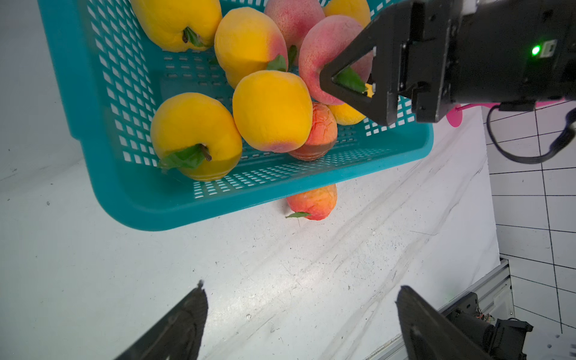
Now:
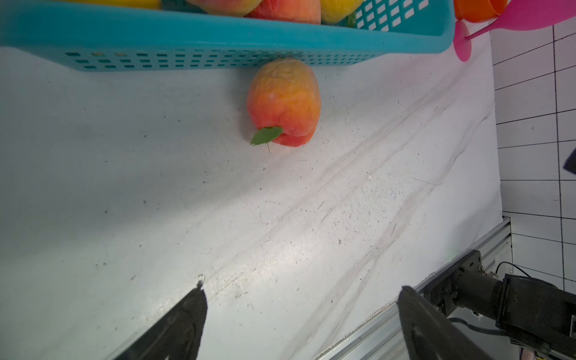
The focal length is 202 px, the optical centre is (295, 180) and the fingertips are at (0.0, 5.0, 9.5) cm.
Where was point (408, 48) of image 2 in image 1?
[397, 163]
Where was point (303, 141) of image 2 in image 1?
[323, 217]
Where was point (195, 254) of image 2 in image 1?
[245, 299]
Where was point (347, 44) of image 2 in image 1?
[356, 174]
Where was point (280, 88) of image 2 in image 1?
[310, 193]
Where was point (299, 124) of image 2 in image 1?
[322, 212]
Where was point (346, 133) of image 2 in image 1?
[355, 199]
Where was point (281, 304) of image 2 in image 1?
[303, 339]
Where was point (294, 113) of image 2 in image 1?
[319, 206]
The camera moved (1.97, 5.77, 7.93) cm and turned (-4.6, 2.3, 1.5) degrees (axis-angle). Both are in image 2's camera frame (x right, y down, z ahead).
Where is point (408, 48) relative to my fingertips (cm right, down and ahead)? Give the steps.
Match in image 1: (397, 163)
Lens distortion: small
With the camera's turn undone = (397, 163) rotated by (4.6, -2.3, -1.5) degrees = (387, 144)
Disparity in y = 144 - 48 = 96 px
Pixels from centre = 144 - 180 = -36 px
Depth = (focal length · move down - pixels from centre · move ahead) / disparity = (202 · 5.77 - (-36) · 7.93) / 96 = (1165.54 - (-285.48)) / 96 = 1451.02 / 96 = 15.1 cm
Right of the camera ≈ 8.3 cm
Down from the camera ≈ -9.2 cm
From the fingertips = (right, down, depth) - fingertips = (8.3, -9.2, 15.1) - (0.0, 5.0, 9.5) = (8.3, -14.2, 5.6) cm
Would the fingertips close on that exact spot? no
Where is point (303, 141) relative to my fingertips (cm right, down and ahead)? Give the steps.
Match in image 1: (323, 217)
Lens distortion: small, but non-square pixels can throw off triangulation
Depth ≈ 19.0 cm
Right of the camera ≈ 0.8 cm
Down from the camera ≈ -3.4 cm
From the fingertips = (right, down, depth) - fingertips = (0.8, -3.4, 19.0) - (0.0, 5.0, 9.5) = (0.8, -8.4, 9.5) cm
Would the fingertips close on that exact spot? no
